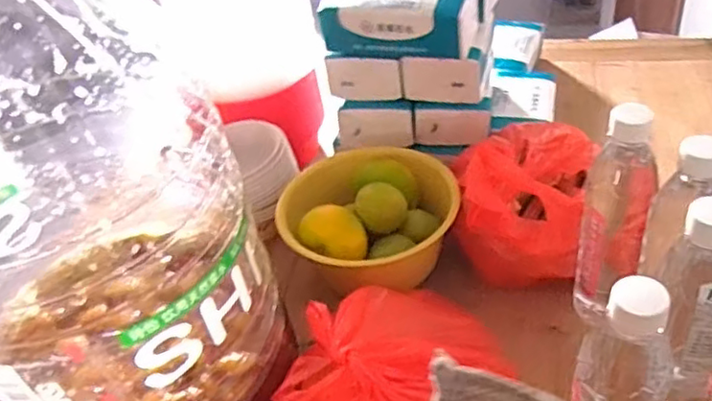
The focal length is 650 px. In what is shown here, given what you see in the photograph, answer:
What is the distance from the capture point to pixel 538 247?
0.578m

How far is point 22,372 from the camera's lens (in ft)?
1.344

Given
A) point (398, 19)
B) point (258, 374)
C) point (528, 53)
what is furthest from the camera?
point (528, 53)

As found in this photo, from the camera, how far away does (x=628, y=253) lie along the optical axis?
0.560 metres

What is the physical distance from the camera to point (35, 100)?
0.543 m

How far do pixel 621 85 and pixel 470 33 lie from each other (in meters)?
0.345

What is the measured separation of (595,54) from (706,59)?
6.70 inches

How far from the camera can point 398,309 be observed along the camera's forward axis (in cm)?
57.2

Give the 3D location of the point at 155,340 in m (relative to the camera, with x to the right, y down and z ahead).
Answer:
(-0.124, 0.088, 0.423)

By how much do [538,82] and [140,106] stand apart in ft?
1.639

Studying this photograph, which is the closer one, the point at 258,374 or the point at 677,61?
the point at 258,374

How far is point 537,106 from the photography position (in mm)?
815

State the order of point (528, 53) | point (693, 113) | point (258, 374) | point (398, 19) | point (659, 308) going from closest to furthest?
point (659, 308)
point (258, 374)
point (398, 19)
point (693, 113)
point (528, 53)

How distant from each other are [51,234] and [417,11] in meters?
0.406

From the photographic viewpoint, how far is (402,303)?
0.583m

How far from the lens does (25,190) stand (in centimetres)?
56.5

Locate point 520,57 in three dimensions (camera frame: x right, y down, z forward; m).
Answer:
(0.242, -0.208, 0.929)

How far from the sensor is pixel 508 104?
843 millimetres

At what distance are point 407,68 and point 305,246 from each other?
0.240 m

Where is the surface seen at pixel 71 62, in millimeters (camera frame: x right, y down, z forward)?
(-222, -108, 553)

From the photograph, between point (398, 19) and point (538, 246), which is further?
point (398, 19)

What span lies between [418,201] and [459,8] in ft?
0.690

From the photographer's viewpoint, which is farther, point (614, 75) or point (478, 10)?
point (614, 75)
